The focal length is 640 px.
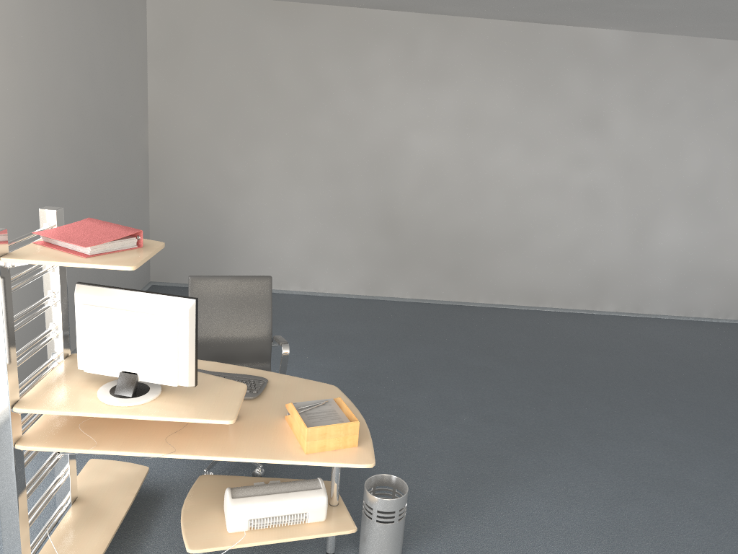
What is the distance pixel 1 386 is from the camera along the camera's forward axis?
2.39 metres

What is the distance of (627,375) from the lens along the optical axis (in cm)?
553

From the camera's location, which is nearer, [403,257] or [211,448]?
[211,448]

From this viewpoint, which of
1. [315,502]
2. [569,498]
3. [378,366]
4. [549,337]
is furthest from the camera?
[549,337]

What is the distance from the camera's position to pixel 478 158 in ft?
22.1

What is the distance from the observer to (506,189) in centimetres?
684

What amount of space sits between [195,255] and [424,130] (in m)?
2.79

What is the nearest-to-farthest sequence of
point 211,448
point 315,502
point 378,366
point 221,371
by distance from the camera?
point 211,448
point 315,502
point 221,371
point 378,366

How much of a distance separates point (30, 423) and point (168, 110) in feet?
15.0

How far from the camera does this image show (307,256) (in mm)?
6976

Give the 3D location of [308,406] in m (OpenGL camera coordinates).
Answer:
(-0.26, -0.56, -2.78)

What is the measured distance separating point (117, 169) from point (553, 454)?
4.37m

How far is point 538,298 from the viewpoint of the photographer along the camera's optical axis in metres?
7.18

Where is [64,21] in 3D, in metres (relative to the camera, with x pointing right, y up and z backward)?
(-2.16, 1.81, -4.53)

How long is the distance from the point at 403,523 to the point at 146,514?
4.31 feet

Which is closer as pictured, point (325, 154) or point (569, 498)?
point (569, 498)

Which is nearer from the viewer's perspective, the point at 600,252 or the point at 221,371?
the point at 221,371

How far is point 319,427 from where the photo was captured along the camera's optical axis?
254 cm

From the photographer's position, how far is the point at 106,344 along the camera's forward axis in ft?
8.44

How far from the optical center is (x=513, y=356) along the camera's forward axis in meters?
5.75

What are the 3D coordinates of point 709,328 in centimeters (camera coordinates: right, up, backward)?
(374, -57, -701)

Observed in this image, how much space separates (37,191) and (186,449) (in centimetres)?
265

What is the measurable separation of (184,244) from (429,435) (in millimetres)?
3834
